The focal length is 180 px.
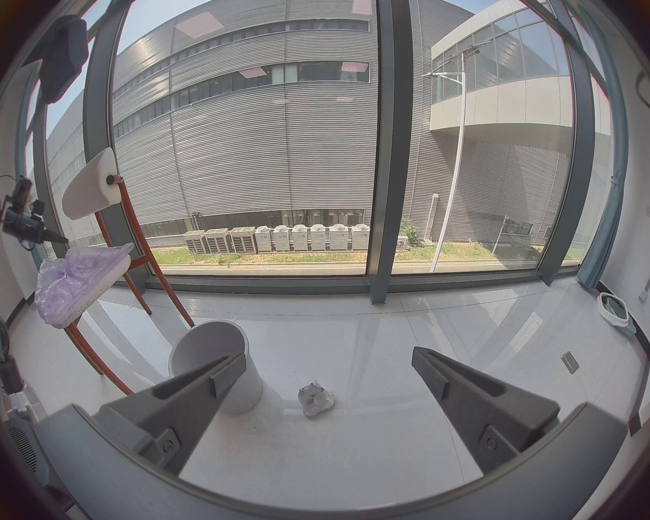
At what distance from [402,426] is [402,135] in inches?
35.13

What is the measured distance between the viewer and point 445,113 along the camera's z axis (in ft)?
1.862

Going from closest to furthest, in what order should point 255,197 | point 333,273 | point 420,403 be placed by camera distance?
point 420,403
point 255,197
point 333,273

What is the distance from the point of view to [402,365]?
22.87 inches

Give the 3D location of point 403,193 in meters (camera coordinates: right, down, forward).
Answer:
(0.273, -0.233, 0.597)

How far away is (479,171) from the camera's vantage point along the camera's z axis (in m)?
0.681

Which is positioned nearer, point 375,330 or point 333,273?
point 375,330

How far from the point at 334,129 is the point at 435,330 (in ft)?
3.039

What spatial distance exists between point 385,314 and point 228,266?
86.1 cm

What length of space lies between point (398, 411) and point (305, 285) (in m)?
0.663

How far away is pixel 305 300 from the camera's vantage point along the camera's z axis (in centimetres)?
89.2

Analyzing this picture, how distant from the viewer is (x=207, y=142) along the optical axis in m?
0.637

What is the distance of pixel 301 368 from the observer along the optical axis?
594 millimetres

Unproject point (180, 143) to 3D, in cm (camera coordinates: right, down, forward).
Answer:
(-65.7, -52.4, 62.6)

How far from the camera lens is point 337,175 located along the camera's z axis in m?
0.728

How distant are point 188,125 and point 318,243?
0.816 meters

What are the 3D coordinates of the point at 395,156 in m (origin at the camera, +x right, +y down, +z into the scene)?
(0.230, -0.339, 0.536)

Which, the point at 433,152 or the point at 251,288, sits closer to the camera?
the point at 433,152

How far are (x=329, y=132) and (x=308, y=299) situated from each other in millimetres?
744

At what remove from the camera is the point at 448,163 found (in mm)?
681

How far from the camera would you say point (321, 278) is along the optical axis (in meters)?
0.962

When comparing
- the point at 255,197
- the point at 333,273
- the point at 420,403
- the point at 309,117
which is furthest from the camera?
the point at 333,273
